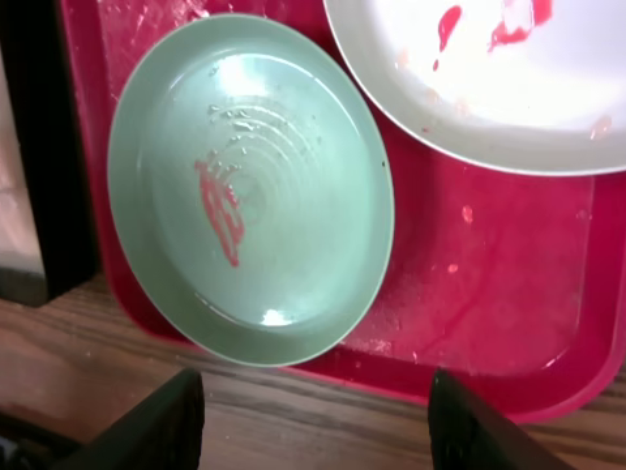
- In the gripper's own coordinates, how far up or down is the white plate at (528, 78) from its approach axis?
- Up: 2.3 inches
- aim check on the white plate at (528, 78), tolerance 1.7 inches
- No
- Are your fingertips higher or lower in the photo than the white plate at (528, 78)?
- Lower
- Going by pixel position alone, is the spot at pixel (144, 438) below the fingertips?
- Yes
